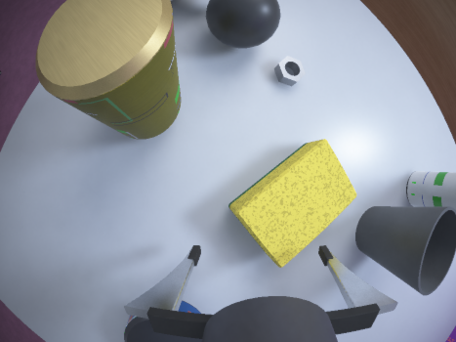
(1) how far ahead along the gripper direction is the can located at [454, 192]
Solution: approx. 2.6 cm
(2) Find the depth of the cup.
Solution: approx. 15.3 cm
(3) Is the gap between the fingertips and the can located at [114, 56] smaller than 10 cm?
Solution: no
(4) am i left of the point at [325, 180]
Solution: yes
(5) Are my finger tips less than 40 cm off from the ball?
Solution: yes
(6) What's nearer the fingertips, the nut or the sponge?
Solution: the sponge
